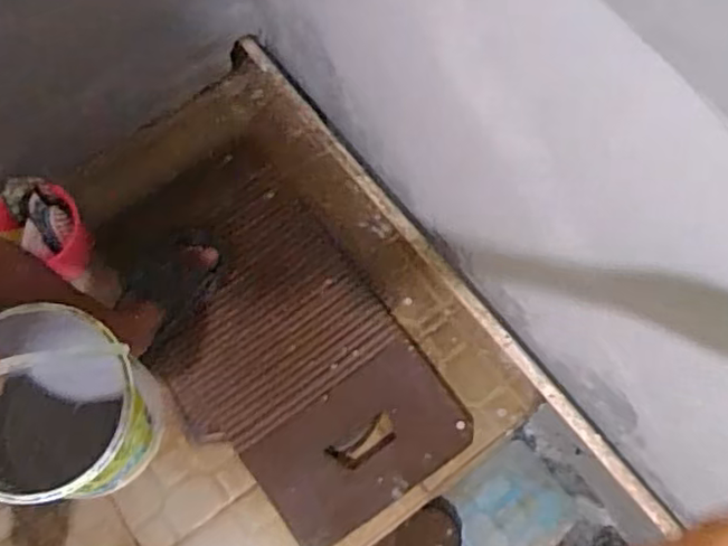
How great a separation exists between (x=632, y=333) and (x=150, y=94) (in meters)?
0.98

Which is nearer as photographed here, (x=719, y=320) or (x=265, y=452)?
(x=719, y=320)

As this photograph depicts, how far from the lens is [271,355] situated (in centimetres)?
119.4

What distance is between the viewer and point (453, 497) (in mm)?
1333

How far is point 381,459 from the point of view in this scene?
112.0cm

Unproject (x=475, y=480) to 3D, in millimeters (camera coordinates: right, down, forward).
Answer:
(207, 385, 1347)

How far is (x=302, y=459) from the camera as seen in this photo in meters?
1.13

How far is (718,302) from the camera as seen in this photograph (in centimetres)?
62.0

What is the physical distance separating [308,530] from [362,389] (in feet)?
0.75

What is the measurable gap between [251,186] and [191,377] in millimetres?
357

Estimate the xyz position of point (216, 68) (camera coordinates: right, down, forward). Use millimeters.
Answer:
(-276, -381, 1346)

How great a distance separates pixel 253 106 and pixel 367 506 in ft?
2.42

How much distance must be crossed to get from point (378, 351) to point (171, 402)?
34.9 cm

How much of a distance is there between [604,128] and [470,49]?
7.23 inches

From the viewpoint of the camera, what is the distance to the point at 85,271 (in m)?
1.16

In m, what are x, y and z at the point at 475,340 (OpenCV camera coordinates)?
(0.186, 0.112, 1.205)

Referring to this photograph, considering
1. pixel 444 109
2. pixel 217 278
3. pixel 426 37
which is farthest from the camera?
pixel 217 278

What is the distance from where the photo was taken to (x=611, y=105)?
1.888 feet

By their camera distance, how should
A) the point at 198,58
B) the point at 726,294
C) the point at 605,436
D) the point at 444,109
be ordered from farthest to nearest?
the point at 198,58
the point at 605,436
the point at 444,109
the point at 726,294

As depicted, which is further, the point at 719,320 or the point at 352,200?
the point at 352,200

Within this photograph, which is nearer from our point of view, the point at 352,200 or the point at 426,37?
the point at 426,37

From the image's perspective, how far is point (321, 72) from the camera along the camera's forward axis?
3.880 ft

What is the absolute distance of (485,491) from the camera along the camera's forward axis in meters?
1.33
